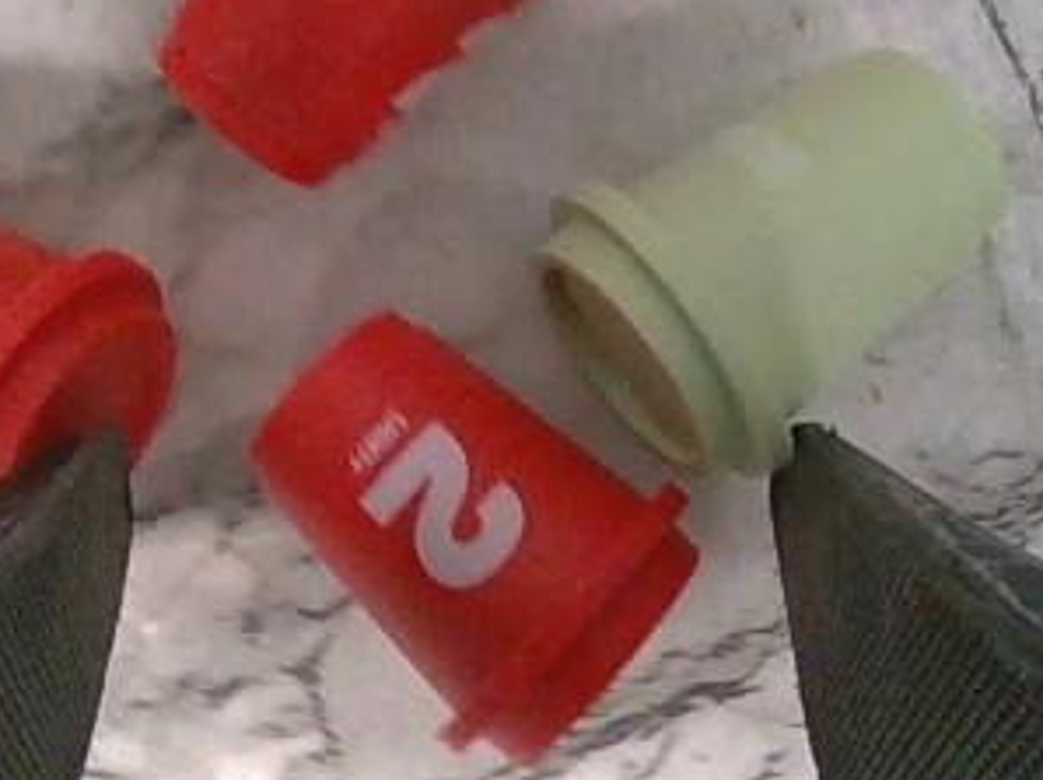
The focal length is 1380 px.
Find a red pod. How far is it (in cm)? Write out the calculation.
Location: (509, 561)
Edges: (280, 403), (624, 661)
Size in the image = √((624 - 280)² + (661 - 403)²) = 430 px
True size ≈ 4.5 cm
Depth = focal length · true size / size in the image = 1380 · 4.5 / 430 = 14.4 cm
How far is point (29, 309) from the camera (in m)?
0.135
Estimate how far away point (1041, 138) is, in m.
0.162
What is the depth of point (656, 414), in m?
0.153
